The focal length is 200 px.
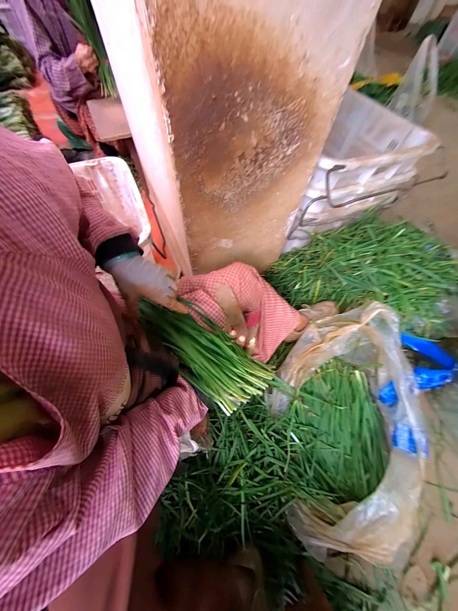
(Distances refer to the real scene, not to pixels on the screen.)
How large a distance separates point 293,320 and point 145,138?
2.967ft

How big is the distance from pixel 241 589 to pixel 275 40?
1.00 metres

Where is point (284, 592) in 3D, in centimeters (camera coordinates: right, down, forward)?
(14.1, 72.2, 50.0)

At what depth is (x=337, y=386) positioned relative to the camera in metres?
0.66

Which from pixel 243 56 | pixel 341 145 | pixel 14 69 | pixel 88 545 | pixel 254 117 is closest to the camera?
pixel 88 545

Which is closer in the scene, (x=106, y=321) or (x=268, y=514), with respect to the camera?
(x=106, y=321)

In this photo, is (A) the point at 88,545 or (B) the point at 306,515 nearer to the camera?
(A) the point at 88,545

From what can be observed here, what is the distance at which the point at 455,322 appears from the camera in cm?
64.5

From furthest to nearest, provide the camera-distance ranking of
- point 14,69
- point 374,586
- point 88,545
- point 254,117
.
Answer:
1. point 14,69
2. point 374,586
3. point 254,117
4. point 88,545

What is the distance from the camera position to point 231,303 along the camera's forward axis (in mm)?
498

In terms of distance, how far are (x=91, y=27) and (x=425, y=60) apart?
1179 millimetres

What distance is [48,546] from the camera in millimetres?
162

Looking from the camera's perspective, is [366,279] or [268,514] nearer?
[268,514]

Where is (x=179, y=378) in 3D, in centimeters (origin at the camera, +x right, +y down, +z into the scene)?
(-9.6, 14.2, 38.6)

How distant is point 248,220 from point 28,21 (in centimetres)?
125.7

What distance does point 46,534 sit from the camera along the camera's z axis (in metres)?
0.17

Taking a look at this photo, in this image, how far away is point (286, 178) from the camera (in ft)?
1.66

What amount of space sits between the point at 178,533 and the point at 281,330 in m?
0.62

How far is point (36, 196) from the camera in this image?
18.8cm

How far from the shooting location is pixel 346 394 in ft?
2.13

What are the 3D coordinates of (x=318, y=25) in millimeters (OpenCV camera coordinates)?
(135, -422, 300)

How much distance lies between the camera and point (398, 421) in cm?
56.8

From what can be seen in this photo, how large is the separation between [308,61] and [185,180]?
0.907ft
